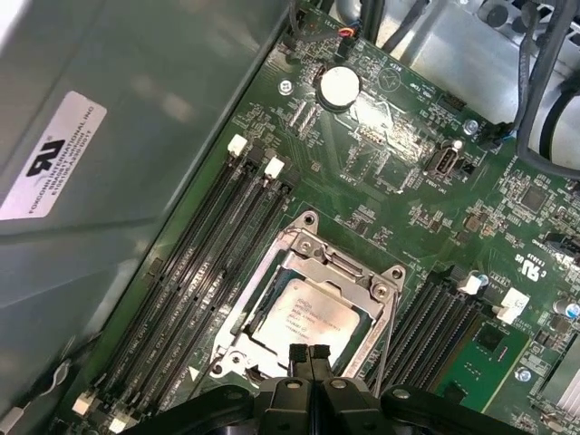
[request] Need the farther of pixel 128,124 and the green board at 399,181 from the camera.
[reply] The green board at 399,181
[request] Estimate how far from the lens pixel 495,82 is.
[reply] 8.0 inches
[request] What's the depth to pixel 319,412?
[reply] 4.4 inches
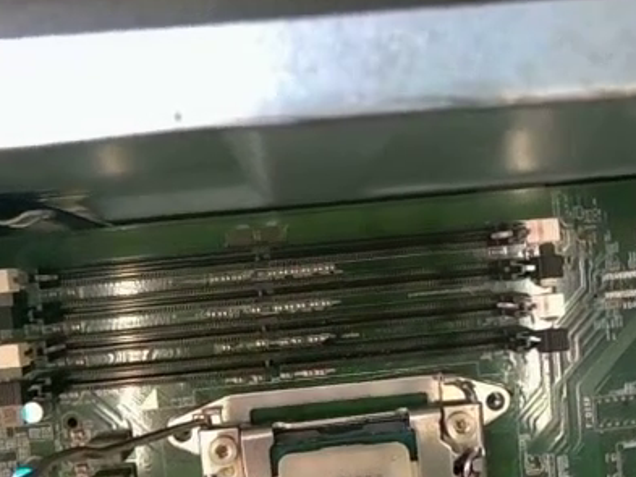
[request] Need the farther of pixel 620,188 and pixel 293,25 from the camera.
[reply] Pixel 620,188
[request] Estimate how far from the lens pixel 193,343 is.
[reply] 7.3 inches
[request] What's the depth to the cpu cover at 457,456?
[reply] 7.3 inches
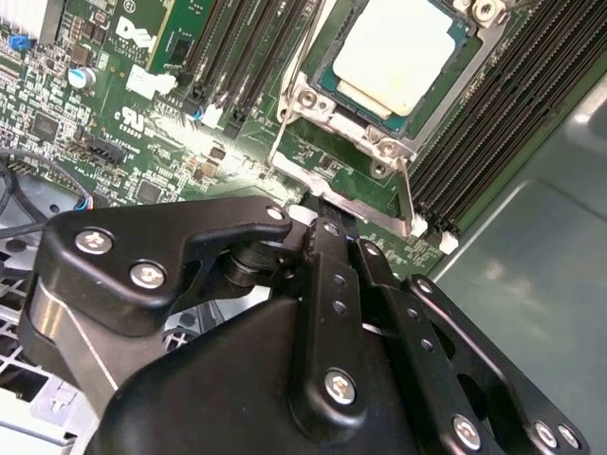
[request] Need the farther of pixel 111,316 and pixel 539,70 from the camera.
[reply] Pixel 539,70
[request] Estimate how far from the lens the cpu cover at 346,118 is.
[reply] 7.0 inches
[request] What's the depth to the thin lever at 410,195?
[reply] 7.5 inches
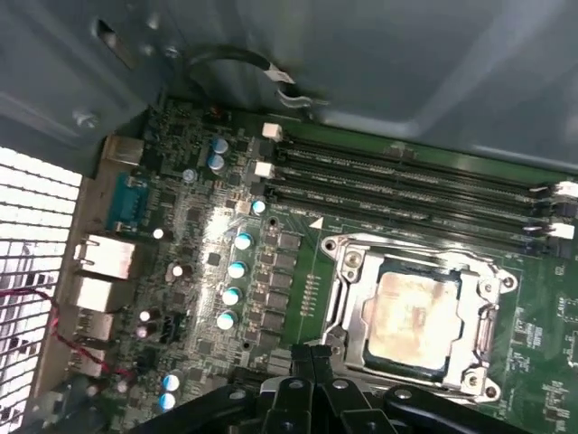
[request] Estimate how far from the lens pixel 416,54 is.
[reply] 4.8 inches
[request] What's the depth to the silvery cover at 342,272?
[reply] 7.3 inches
